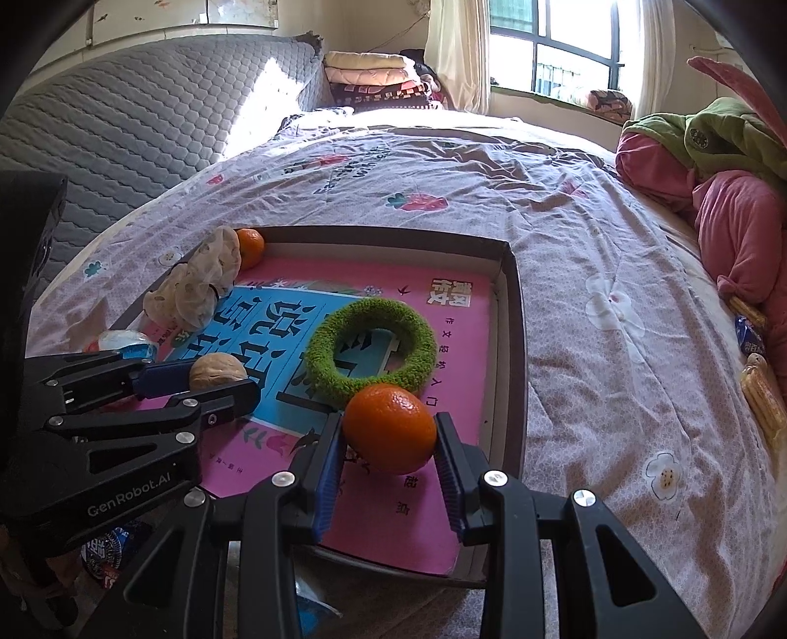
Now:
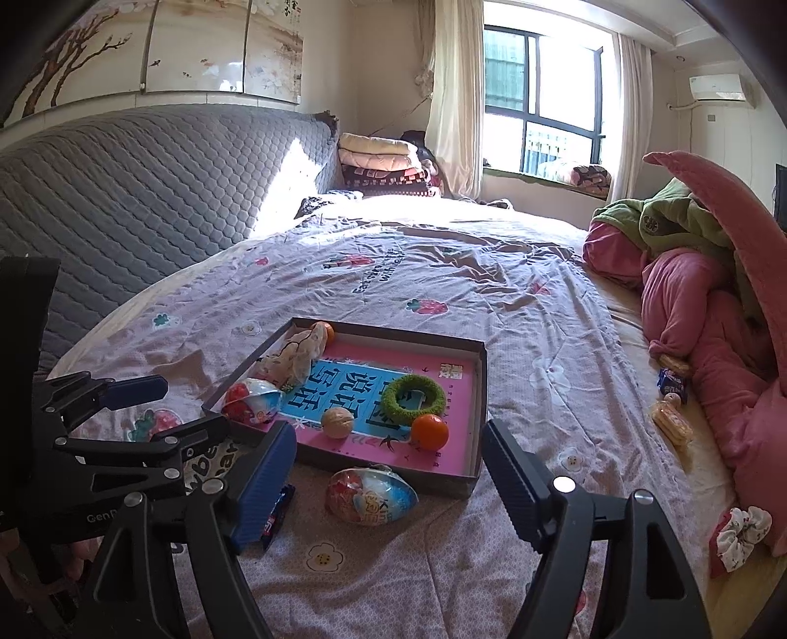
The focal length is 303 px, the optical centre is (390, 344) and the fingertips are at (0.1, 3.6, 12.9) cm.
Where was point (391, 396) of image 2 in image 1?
[323, 344]
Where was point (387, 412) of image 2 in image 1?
[312, 378]
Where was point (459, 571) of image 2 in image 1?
out of view
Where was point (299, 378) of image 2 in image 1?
[190, 319]
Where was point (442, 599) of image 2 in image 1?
out of view
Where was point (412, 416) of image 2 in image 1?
[352, 392]
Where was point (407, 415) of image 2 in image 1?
[342, 389]
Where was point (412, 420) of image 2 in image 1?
[353, 400]
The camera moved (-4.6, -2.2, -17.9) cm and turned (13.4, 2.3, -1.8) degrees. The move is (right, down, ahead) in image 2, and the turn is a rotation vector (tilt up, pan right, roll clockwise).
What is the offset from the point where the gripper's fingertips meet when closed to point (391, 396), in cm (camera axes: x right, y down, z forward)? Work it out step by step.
Same point in image 1: (323, 344)
Lens distortion: small
With the camera's turn undone = (323, 344) rotated by (-13.4, -2.3, 1.8) degrees = (307, 414)
Disparity in x = 307 - 391 = -84 px
Pixels from centre = 307 - 390 = -83 px
Depth = (focal length * move right - pixels from centre * move ahead) / disparity = (303 * (-4.6) - (-83) * (-17.9)) / (-84) = (-1393.8 - 1485.7) / (-84) = -2879.5 / (-84) = 34.3 cm
Right of the camera = (x - centre x) * depth / focal length = (391 - 390) * 34.3 / 303 = 0.1 cm
Down from the camera = (y - centre y) * depth / focal length = (396 - 344) * 34.3 / 303 = 5.9 cm
From the fingertips = (right, down, depth) - fingertips = (0.1, 5.9, 34.3) - (0.1, 3.6, 12.9) = (0.0, 2.3, 21.4) cm
If I closed now, would that point be between the fingertips? no
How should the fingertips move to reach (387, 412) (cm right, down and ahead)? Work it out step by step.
Same point in image 1: (312, 378)
Lens distortion: small
With the camera's turn undone = (312, 378) rotated by (-13.4, -2.3, 1.8) degrees = (292, 451)
Disparity in x = 292 - 387 = -95 px
Pixels from centre = 292 - 390 = -98 px
Depth = (focal length * move right - pixels from centre * move ahead) / disparity = (303 * (-4.6) - (-98) * (-17.9)) / (-95) = (-1393.8 - 1754.2) / (-95) = -3148 / (-95) = 33.1 cm
Right of the camera: about -0.3 cm
Down from the camera: about 7.6 cm
From the fingertips = (right, down, depth) - fingertips = (-0.3, 7.6, 33.1) - (0.1, 3.6, 12.9) = (-0.4, 4.0, 20.2) cm
If I closed now, would that point be between the fingertips? no
